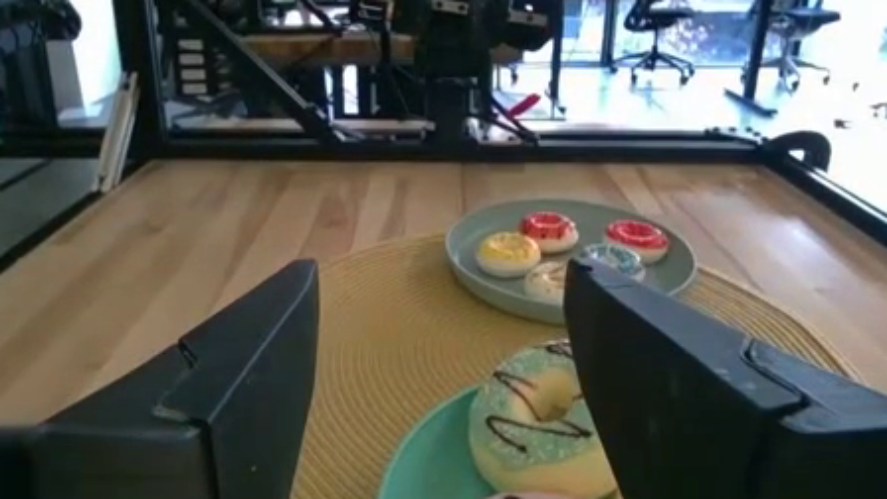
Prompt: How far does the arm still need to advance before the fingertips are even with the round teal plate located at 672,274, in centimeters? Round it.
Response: Something like 32 cm.

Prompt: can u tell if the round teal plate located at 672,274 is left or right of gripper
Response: That's right.

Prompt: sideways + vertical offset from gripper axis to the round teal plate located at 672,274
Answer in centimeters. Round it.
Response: It's 19 cm right and 17 cm down.

